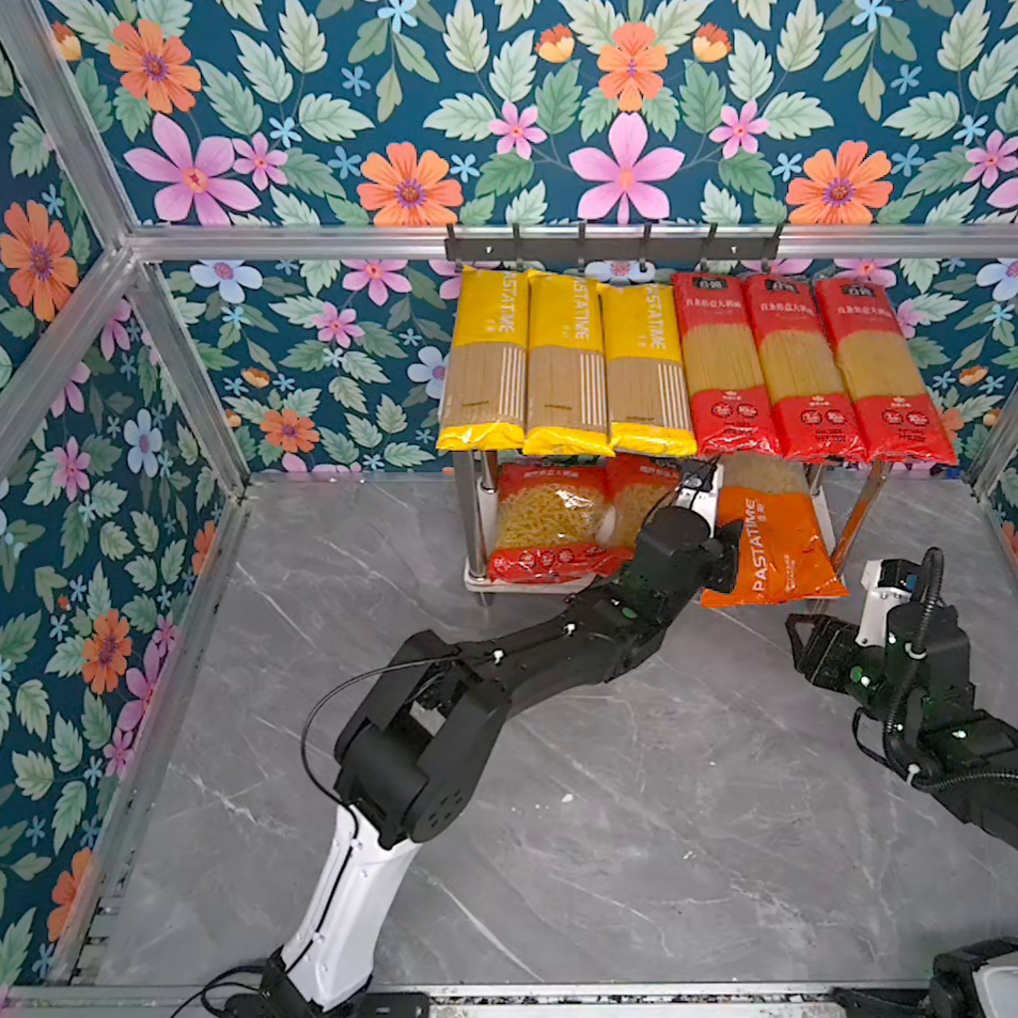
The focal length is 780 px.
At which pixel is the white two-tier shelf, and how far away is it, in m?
(475, 578), 1.030 m
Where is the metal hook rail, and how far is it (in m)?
(646, 250), 0.933 m
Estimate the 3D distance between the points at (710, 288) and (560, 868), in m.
0.679
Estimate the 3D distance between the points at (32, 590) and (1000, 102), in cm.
116.1
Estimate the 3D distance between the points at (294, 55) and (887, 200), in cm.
67.5
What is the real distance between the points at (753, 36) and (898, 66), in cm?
15.9
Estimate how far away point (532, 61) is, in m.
0.804
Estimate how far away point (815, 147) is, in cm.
87.2
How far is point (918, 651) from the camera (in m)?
0.643
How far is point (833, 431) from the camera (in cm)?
75.6
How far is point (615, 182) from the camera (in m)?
0.904
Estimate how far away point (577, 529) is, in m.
1.042
